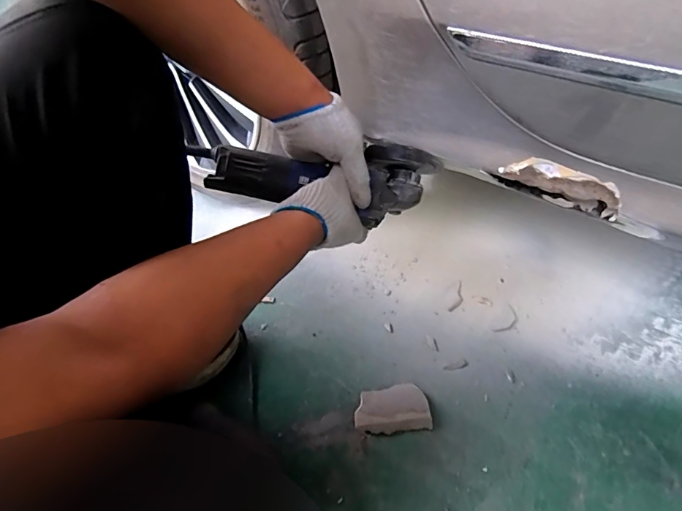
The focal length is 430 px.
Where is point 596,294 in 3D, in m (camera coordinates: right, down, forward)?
(0.422, 0.065, 0.692)

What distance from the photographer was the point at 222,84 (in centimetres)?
43.2

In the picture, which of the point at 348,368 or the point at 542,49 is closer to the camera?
the point at 542,49

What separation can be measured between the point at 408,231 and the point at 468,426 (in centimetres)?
38.4

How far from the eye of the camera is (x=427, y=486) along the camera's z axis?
51.9cm

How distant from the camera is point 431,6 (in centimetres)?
41.6

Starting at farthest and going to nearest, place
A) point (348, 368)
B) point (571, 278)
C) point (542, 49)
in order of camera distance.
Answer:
1. point (571, 278)
2. point (348, 368)
3. point (542, 49)

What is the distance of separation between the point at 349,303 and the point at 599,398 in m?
0.391

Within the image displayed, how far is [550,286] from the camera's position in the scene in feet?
2.344

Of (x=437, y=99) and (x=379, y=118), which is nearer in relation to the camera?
(x=437, y=99)

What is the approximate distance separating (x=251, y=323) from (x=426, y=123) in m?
0.421

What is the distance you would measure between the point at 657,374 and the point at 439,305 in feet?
1.049

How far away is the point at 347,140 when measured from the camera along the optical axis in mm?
479

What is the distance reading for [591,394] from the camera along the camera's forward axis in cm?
57.8

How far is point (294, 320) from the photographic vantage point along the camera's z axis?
0.711 meters

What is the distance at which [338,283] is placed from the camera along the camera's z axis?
2.490 feet

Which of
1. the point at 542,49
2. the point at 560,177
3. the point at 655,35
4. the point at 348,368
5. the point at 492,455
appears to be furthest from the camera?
the point at 348,368

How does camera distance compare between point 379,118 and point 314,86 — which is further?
point 379,118

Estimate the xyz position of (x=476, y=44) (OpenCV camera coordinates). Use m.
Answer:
(0.129, -0.200, 0.407)

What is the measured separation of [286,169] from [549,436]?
0.474 metres

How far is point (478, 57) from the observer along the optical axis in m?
0.420

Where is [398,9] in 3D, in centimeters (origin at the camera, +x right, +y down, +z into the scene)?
(5.9, -24.9, 43.7)

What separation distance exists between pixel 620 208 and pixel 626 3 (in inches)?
7.60
